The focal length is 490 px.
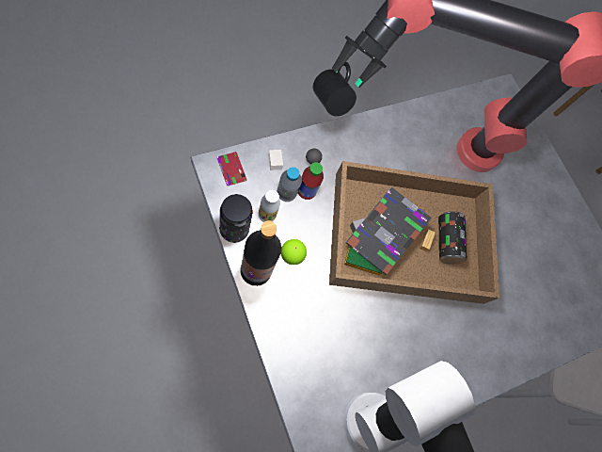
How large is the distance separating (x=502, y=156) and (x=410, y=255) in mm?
402

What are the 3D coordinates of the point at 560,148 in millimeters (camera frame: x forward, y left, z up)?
(2588, -1372, 411)

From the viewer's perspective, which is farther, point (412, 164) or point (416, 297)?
point (412, 164)

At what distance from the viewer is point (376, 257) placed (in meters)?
1.18

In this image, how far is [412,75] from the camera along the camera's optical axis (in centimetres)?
259.0

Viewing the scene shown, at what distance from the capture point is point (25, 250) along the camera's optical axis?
1.97m

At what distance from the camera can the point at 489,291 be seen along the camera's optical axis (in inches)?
46.85

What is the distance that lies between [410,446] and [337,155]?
1.30m

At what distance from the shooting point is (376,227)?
3.924 ft

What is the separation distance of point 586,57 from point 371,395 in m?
0.81

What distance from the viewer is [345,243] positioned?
4.016 ft

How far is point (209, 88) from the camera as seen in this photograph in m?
2.36

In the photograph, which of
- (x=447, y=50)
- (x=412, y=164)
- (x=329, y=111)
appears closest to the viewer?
(x=329, y=111)

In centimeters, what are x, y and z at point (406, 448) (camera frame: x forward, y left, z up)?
(195.1, -42.2, -88.8)

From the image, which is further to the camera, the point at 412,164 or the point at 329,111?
the point at 412,164

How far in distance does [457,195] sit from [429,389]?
72.1cm

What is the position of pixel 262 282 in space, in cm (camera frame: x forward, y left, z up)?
(113.8, 8.9, -13.2)

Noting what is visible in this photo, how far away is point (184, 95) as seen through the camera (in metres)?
2.33

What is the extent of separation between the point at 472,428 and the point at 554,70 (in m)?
1.54

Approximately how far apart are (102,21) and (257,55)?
2.521 feet

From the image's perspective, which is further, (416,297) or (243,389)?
(243,389)

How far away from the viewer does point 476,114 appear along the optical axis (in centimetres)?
143.2

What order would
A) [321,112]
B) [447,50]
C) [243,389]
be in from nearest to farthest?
1. [243,389]
2. [321,112]
3. [447,50]
